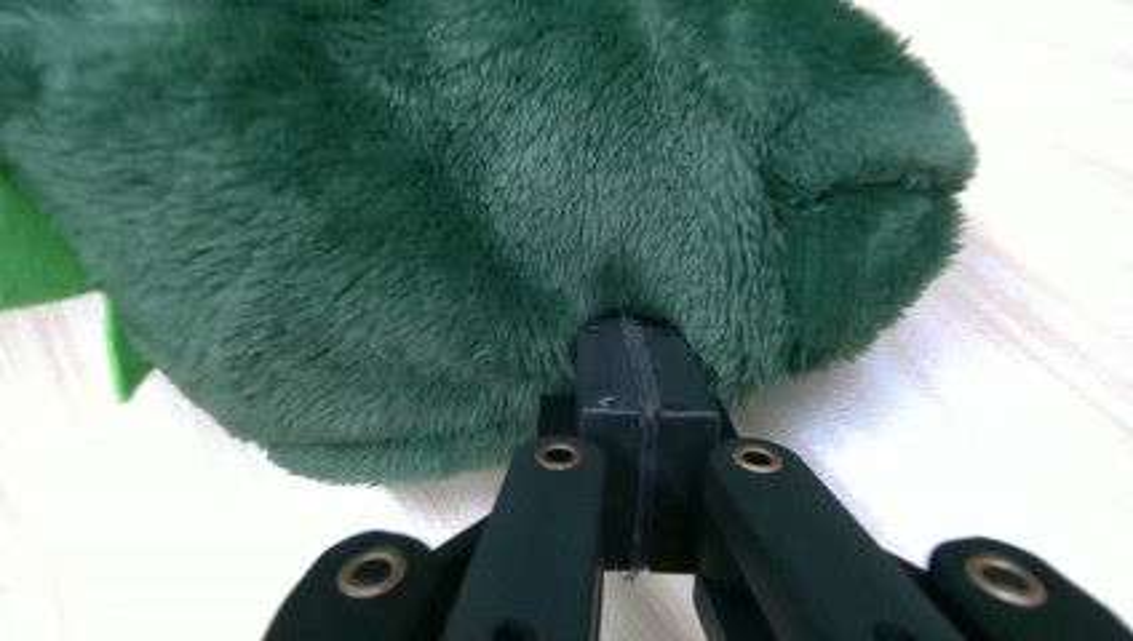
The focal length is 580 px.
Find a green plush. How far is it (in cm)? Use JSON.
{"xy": [359, 188], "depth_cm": 9.3}
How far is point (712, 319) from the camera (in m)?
0.08
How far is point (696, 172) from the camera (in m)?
0.08
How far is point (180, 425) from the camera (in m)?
0.14
